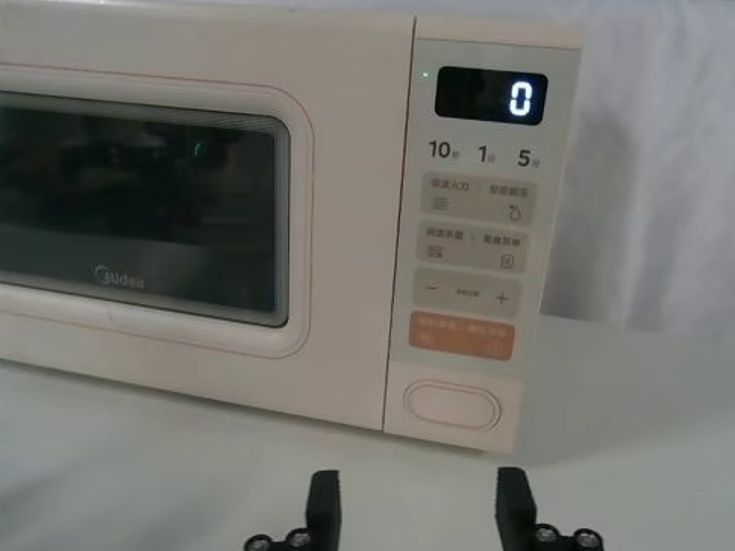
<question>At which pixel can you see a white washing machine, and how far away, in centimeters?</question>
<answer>White washing machine not found.</answer>
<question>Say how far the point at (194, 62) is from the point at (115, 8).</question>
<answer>4.8 centimeters.</answer>
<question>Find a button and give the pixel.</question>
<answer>(453, 404)</answer>
